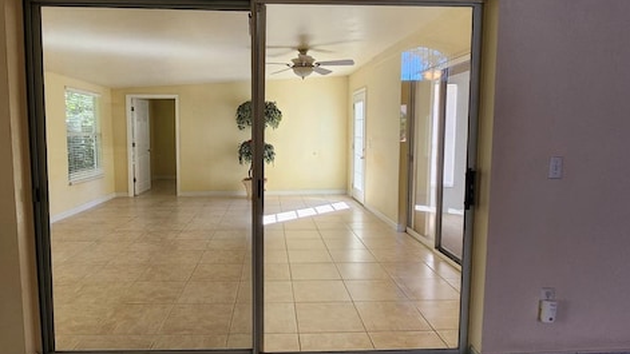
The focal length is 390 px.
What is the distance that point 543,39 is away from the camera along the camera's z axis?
206cm

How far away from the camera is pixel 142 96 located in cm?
346

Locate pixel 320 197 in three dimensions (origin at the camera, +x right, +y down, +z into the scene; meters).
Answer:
(0.08, 0.39, 7.68)

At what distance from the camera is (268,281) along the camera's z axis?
340 cm

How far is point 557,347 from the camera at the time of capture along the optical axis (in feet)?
7.56

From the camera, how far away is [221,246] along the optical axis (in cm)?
349

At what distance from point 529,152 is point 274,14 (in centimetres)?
219

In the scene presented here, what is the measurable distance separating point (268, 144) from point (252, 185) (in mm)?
4770

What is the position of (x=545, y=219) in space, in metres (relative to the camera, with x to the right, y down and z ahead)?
(1.24, 0.23, 2.20)

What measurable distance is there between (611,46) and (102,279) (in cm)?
379

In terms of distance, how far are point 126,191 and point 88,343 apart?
1.74 metres

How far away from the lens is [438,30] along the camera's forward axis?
3642 millimetres

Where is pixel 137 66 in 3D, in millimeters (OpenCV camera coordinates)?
(-1587, -989, 3290)

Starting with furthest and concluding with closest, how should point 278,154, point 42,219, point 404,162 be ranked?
point 278,154 → point 404,162 → point 42,219

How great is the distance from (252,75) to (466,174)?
4.39 ft

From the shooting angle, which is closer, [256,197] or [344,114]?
[256,197]

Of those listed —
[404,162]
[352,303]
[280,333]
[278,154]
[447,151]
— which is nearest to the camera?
[280,333]

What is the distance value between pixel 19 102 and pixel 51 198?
603 millimetres

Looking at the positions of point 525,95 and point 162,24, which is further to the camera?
point 162,24

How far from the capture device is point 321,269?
3.74m

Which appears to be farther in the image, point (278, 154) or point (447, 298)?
point (278, 154)

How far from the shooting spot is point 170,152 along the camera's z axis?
3.42m

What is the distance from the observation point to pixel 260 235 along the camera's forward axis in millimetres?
2195
